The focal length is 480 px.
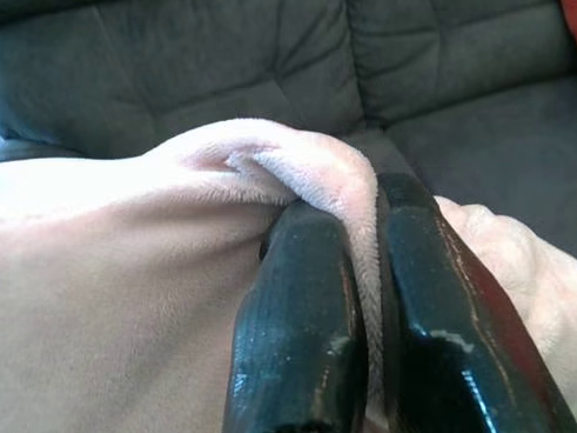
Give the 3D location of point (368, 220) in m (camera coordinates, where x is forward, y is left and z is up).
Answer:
(0.074, -0.012, 0.000)

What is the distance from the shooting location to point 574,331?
0.097m

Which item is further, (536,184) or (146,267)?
(536,184)

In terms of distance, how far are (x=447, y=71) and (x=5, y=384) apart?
2.840ft

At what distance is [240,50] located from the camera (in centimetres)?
80.0

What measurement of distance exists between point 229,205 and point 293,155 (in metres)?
0.019

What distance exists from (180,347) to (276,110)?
77.2 centimetres

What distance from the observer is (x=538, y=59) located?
2.691ft

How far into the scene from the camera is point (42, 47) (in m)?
0.805

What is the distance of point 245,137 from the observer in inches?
3.40

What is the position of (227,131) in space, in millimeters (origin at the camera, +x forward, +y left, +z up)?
(90, 12, 16)

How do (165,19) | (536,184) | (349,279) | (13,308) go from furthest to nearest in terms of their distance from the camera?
(165,19)
(536,184)
(13,308)
(349,279)

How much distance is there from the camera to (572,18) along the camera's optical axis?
2.512 feet

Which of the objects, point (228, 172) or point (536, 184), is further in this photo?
point (536, 184)

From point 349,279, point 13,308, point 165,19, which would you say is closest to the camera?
point 349,279

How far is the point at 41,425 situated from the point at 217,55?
2.559 feet

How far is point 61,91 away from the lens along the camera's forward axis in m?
0.807

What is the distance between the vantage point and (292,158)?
80 millimetres

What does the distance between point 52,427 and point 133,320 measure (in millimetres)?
24

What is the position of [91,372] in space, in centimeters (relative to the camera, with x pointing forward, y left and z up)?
(8.8, 3.7, -2.9)

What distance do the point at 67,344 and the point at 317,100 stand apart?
2.604ft

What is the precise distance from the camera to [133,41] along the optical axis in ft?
2.603

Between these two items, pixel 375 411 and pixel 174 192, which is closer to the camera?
pixel 375 411
